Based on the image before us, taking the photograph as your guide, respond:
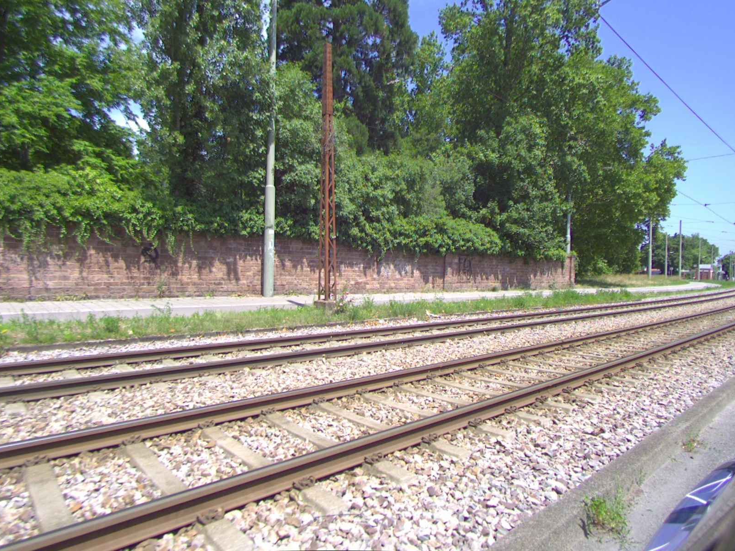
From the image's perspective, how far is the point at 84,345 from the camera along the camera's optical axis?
737 cm

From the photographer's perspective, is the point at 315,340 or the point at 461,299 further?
the point at 461,299

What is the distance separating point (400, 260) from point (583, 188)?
88.2 feet

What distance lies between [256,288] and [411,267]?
331 inches

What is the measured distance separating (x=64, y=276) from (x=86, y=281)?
22.0 inches

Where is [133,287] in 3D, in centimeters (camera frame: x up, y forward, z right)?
(-36, 1332, -708)

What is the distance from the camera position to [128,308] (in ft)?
36.3

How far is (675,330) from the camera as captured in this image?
1247cm

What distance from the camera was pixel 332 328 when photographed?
10.8 metres

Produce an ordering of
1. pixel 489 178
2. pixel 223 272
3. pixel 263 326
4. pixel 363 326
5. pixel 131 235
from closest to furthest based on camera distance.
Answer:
pixel 263 326 < pixel 363 326 < pixel 131 235 < pixel 223 272 < pixel 489 178

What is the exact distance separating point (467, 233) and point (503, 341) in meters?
15.3

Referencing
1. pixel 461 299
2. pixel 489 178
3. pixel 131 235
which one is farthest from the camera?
pixel 489 178

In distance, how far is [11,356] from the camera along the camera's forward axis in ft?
21.2

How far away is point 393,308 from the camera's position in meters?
12.8

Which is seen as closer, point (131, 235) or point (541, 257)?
point (131, 235)

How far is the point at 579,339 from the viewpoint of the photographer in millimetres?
9621

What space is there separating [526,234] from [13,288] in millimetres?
23685

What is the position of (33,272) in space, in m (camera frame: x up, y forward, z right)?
(0.06, 11.61, -8.95)

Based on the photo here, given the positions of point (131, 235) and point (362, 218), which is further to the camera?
point (362, 218)

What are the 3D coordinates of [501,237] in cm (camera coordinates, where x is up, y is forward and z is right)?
(207, 2637, 754)

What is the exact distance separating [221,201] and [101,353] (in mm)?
12329

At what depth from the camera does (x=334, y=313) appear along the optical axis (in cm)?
1184

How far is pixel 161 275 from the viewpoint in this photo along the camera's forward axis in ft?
45.4
